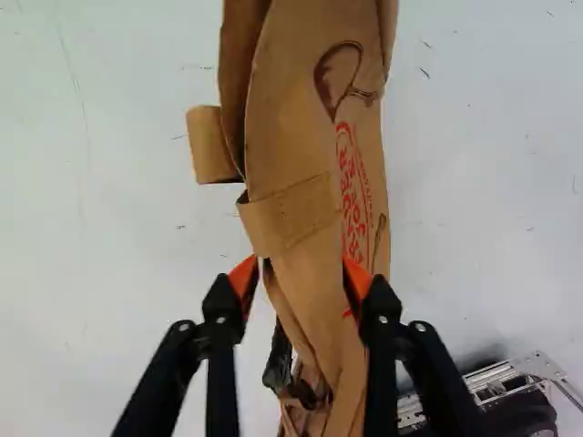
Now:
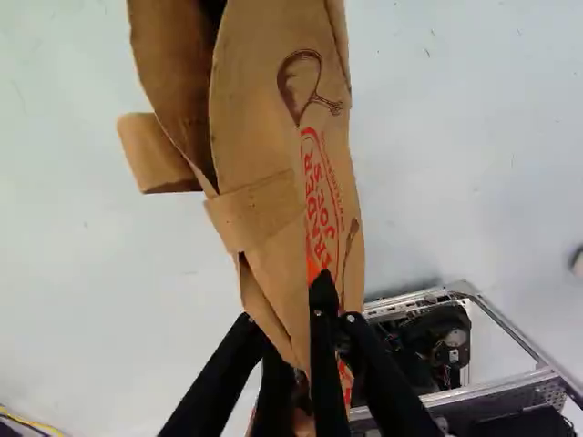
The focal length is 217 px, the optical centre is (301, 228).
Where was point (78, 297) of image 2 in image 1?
[85, 409]
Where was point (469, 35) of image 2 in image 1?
[481, 34]
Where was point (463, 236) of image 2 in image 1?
[524, 289]
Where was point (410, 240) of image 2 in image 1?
[453, 307]
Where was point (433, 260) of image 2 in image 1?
[489, 325]
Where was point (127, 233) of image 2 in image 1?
[113, 345]
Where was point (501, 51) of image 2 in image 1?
[531, 44]
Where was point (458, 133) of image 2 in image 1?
[493, 164]
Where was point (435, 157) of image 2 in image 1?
[466, 200]
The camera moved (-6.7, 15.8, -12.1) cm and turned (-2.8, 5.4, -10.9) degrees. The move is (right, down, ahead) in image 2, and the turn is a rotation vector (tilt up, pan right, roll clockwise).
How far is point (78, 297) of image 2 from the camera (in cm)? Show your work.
Same point in image 1: (85, 409)
Lens distortion: too large to triangulate
Estimated depth ≈ 70.8 cm
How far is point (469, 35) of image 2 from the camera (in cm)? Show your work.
Same point in image 1: (481, 34)
Lens distortion: too large to triangulate
Estimated depth ≈ 43.9 cm
